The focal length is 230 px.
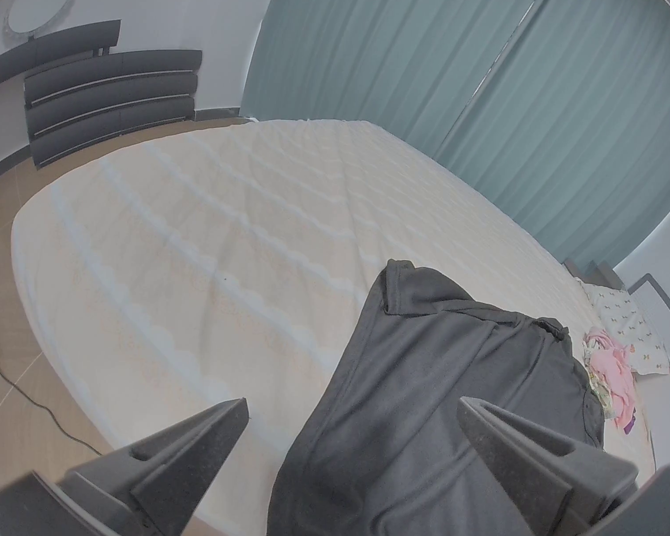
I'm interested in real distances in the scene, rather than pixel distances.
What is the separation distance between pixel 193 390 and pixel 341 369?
0.114 m

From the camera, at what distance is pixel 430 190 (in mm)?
655

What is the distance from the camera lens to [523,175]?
1166mm

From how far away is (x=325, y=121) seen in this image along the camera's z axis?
29.36 inches

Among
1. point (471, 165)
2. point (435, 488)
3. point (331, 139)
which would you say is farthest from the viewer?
point (471, 165)

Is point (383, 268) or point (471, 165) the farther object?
point (471, 165)

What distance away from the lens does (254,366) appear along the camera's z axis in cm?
15.5

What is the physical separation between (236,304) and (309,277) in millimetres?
79

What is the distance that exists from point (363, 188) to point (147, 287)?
1.303ft

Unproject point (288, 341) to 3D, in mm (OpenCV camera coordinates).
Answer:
(-38, 59, 180)

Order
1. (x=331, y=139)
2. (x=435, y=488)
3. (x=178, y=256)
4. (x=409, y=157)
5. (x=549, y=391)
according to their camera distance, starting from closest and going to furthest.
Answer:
(x=435, y=488)
(x=178, y=256)
(x=549, y=391)
(x=331, y=139)
(x=409, y=157)

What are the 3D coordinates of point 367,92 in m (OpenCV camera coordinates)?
(0.206, -1.230, 1.390)

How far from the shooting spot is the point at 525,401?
0.211 meters

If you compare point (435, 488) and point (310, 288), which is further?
point (310, 288)

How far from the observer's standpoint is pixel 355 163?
54.2 cm

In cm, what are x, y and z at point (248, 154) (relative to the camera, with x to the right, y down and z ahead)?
(-15.3, -20.2, 37.7)

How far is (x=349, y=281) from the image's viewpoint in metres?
0.249

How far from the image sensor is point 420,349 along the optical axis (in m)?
0.213

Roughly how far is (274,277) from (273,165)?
257mm

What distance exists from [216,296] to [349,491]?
0.180m

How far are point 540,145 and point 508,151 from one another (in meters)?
0.224

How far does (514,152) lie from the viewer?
112.8cm
